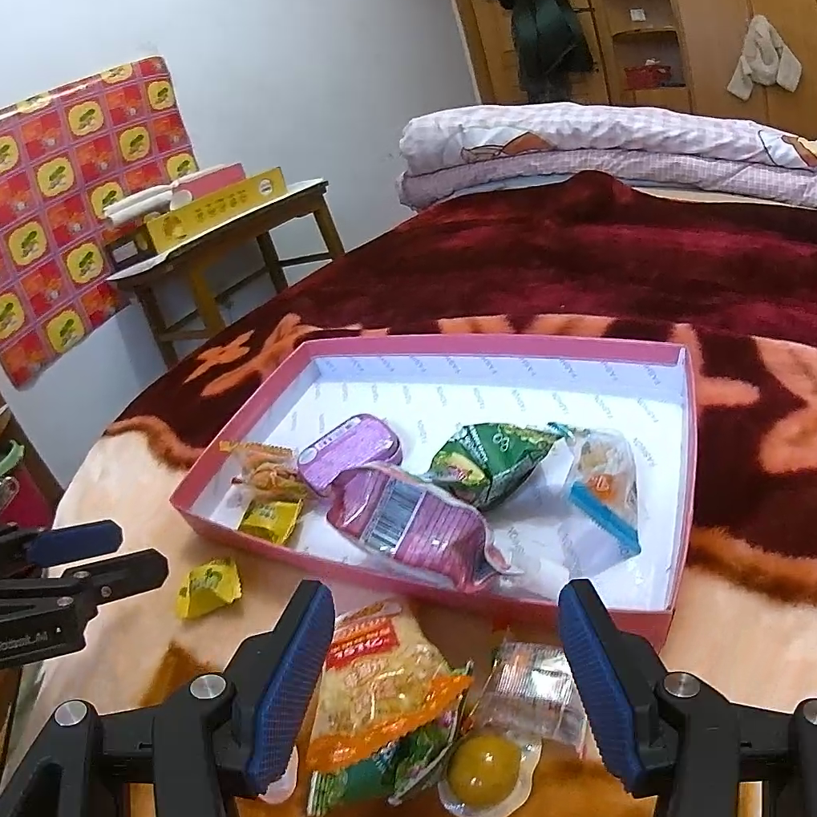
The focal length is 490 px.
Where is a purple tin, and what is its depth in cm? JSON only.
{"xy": [352, 450], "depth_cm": 28.2}
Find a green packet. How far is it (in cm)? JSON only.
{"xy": [496, 458], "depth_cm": 23.3}
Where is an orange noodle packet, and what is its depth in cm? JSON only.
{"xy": [380, 682], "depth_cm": 13.5}
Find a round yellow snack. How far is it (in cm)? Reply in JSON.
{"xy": [486, 766], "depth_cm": 15.0}
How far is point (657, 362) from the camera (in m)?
0.273
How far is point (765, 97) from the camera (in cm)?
159.3
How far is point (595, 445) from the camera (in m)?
0.217
